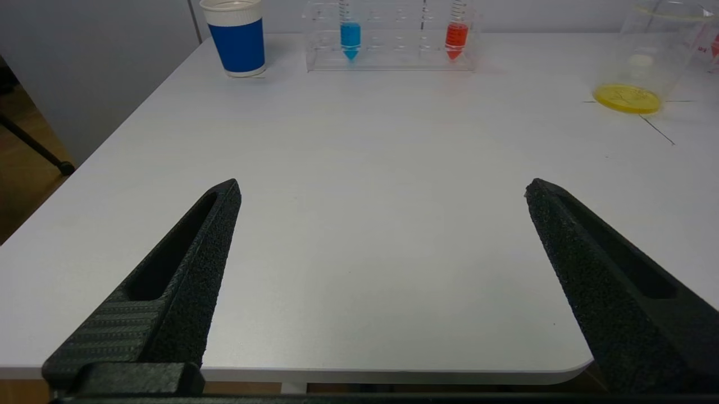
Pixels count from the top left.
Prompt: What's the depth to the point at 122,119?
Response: ~84.0 cm

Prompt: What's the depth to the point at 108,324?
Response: ~6.8 cm

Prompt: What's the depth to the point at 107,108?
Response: ~81.9 cm

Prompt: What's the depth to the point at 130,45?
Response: ~71.2 cm

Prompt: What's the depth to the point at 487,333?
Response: ~22.2 cm

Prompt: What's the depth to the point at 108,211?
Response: ~30.9 cm

